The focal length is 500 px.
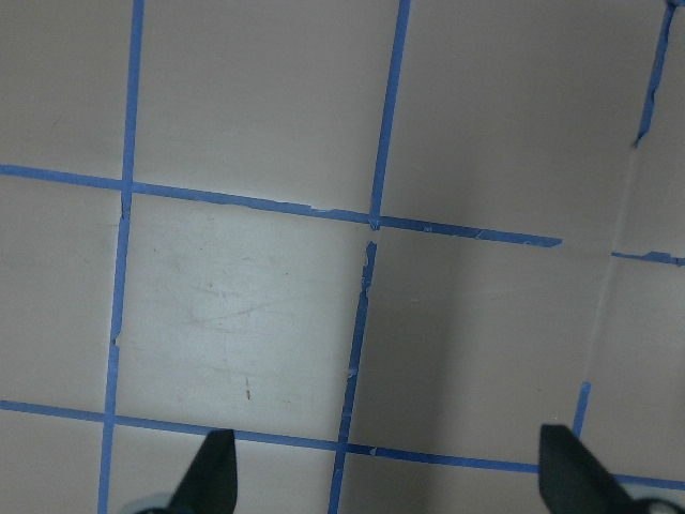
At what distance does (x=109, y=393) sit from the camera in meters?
0.51

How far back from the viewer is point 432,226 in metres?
0.48

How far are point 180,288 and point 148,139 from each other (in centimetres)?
14.6

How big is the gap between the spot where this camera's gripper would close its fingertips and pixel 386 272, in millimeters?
335

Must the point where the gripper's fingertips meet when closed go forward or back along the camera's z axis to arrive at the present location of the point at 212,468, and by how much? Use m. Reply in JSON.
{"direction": "back", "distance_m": 0.037}

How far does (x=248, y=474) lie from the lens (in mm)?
521

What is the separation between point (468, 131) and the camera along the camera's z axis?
473 millimetres

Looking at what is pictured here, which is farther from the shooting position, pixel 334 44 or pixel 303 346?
pixel 303 346

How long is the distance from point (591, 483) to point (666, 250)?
1.526ft

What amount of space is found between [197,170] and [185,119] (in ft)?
0.16

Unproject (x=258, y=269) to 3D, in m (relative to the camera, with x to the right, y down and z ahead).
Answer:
(-0.086, 0.010, 0.490)

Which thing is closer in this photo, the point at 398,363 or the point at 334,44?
the point at 334,44

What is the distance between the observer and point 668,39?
0.46m

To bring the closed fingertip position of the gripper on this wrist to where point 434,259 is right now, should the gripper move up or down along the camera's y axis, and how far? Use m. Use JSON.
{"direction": "up", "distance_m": 0.057}

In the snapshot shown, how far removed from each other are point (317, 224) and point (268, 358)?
145mm

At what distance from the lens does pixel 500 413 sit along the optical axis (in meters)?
0.52

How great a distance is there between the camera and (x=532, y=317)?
1.641 feet

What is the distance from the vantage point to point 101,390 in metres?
0.51

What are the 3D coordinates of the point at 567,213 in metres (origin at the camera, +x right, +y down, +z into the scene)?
(0.217, -0.045, 0.486)

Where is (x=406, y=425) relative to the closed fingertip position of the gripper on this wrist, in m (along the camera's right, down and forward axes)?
(0.051, 0.115, 0.355)

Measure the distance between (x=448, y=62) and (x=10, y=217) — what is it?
17.53 inches

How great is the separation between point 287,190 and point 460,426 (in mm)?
301

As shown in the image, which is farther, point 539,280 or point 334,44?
point 539,280

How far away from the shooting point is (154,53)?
45.9 cm

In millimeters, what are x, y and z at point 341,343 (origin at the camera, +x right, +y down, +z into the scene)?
(-4, 85, 502)
